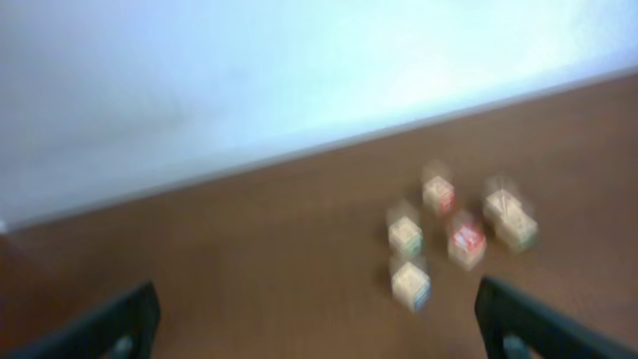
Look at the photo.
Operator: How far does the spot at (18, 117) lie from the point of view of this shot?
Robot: 46.5 centimeters
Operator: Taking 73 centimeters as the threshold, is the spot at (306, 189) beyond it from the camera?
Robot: no
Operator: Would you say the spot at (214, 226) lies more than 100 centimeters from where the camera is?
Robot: no
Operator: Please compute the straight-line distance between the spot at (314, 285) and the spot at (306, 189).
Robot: 16.0 centimeters
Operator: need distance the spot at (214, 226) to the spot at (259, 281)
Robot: 12.6 centimeters
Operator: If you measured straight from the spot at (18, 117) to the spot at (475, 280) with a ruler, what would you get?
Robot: 65.6 centimeters
